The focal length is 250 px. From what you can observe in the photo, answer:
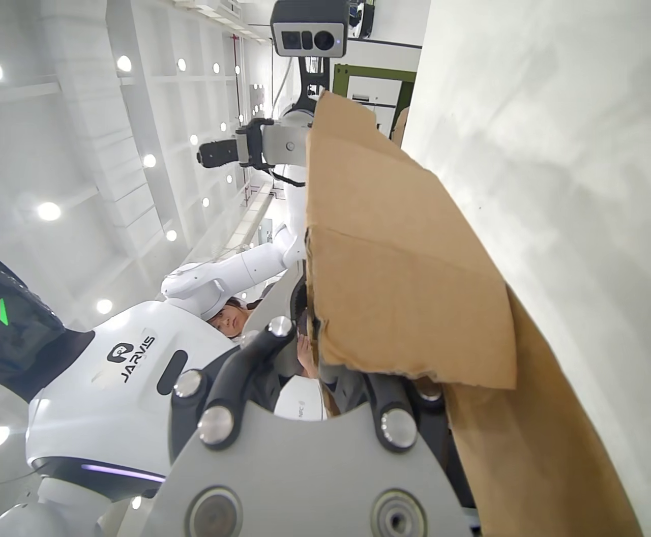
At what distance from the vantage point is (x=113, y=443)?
0.28 metres

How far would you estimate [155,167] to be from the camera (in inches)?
190.56

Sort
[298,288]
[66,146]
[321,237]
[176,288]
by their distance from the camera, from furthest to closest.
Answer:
[66,146]
[176,288]
[298,288]
[321,237]

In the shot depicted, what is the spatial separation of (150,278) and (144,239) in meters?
0.79

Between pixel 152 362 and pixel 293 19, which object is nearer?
pixel 293 19

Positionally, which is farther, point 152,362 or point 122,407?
point 152,362

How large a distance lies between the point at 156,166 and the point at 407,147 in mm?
5787

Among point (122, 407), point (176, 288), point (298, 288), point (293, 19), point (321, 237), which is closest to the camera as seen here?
point (321, 237)

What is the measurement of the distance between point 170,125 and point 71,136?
1889 mm

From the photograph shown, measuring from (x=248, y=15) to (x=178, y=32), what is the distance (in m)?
1.99

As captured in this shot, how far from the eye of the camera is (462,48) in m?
0.31

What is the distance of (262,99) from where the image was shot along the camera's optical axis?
22.298 ft

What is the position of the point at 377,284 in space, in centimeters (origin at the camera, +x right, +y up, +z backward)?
(1.8, -0.8, -7.3)

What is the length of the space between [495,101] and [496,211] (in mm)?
126

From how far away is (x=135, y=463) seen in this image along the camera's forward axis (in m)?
0.29

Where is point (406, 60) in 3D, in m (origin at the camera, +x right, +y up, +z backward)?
(0.503, 1.113, -1.280)

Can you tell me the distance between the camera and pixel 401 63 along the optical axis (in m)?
1.29

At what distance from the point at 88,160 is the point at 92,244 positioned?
4.500 ft

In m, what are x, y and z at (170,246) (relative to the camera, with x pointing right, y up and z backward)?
(-3.231, 0.281, -5.246)

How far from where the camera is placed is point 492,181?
0.26 meters

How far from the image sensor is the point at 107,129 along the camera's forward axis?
148.45 inches

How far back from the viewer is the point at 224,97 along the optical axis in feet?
21.04

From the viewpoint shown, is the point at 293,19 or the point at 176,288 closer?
the point at 293,19
